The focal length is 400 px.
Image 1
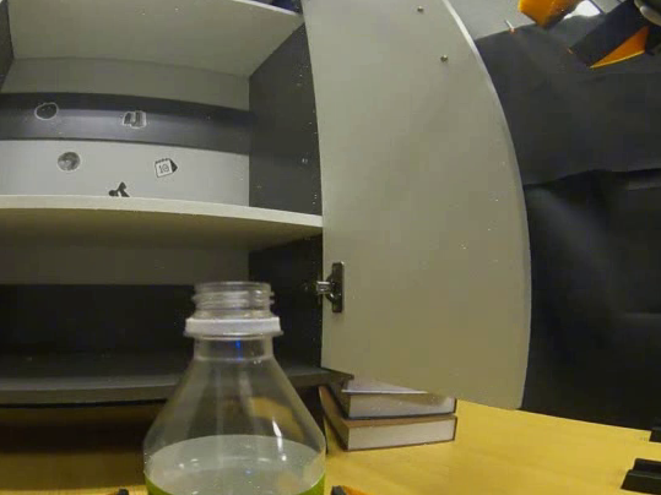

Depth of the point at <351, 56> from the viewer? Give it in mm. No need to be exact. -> around 463 mm
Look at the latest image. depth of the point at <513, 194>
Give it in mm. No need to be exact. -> around 282 mm
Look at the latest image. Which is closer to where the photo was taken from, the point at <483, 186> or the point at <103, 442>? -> the point at <483, 186>
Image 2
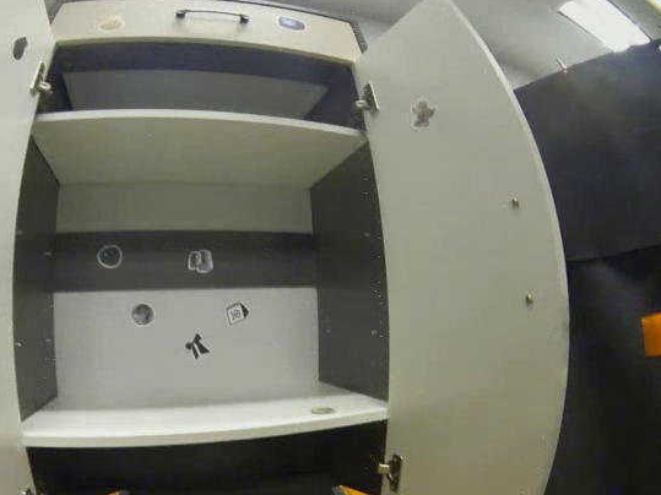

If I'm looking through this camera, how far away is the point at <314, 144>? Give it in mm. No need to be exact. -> around 605 mm
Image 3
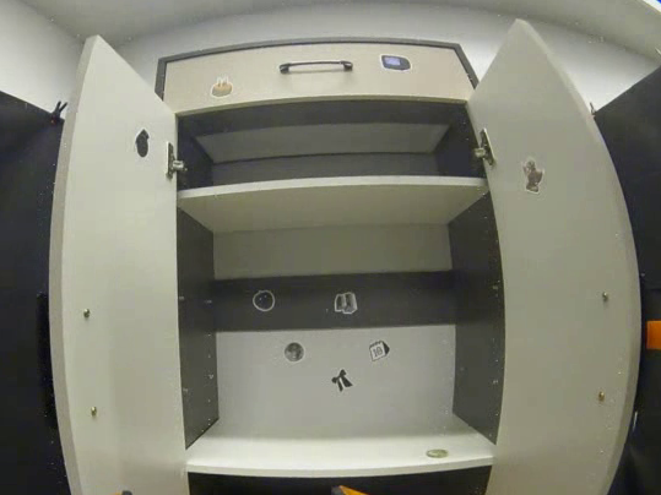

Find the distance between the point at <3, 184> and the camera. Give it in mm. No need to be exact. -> around 805 mm
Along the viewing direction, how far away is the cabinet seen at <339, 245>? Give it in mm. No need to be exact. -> around 785 mm
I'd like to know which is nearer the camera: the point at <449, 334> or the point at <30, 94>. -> the point at <449, 334>
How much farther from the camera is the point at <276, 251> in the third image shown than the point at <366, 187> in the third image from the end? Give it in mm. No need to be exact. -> 342 mm
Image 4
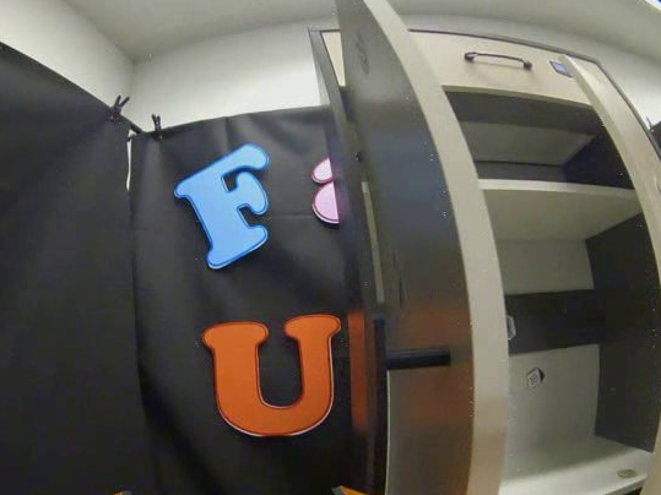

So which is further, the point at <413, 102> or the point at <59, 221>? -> the point at <59, 221>
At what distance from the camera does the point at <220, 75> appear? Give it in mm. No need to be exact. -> around 1628 mm
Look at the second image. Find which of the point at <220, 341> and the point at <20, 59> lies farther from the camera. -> the point at <220, 341>
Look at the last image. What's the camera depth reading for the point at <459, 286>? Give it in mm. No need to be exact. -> around 161 mm
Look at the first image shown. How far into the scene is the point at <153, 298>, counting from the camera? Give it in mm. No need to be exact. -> around 567 mm
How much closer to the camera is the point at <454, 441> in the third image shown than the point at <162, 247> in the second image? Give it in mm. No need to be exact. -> 84 mm
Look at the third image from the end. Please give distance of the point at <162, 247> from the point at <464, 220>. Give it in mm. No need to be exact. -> around 494 mm
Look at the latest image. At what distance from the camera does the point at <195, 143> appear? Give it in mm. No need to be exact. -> around 1120 mm
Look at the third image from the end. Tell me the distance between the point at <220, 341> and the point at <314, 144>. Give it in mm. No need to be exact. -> around 414 mm
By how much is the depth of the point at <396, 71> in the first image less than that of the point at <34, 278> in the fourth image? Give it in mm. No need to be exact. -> 218 mm
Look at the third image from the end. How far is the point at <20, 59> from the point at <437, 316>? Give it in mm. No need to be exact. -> around 575 mm
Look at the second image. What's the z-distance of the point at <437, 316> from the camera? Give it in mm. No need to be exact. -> around 431 mm
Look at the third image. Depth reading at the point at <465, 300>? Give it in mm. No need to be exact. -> around 699 mm
